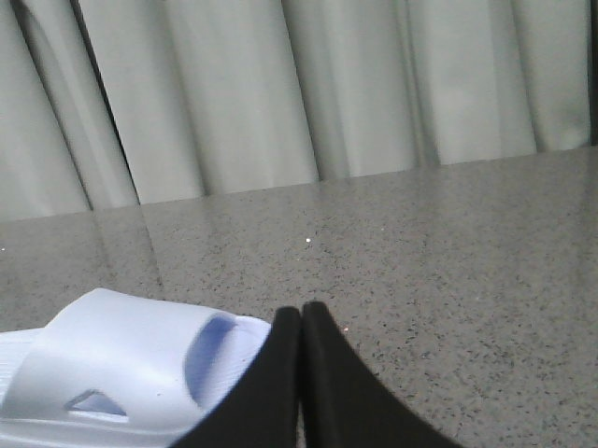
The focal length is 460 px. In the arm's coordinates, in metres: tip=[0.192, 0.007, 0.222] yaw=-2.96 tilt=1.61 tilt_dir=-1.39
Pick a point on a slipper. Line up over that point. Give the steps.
Slipper: at (122, 364)
Spot straight below the gripper: below the picture
Offset right in the picture ~ -0.101 m
Offset up in the picture ~ 0.093 m
Picture right, in the arm's axes = (cos(yaw), sin(yaw)) = (cos(-2.96), sin(-2.96)) = (-0.984, -0.181)
Picture up, in the arm's axes = (-sin(yaw), cos(yaw)) = (0.181, -0.984)
Move = offset right * picture right + offset up * picture up = -0.101 * (-0.984, -0.181) + 0.093 * (0.181, -0.984) = (0.116, -0.073) m
Target = tip + move = (0.192, 0.007) + (0.116, -0.073) = (0.308, -0.066) m
Distance to move = sqrt(0.116**2 + (-0.073)**2) = 0.137 m
Lined up before moving (within 0.02 m)? 0.137 >= 0.02, so no
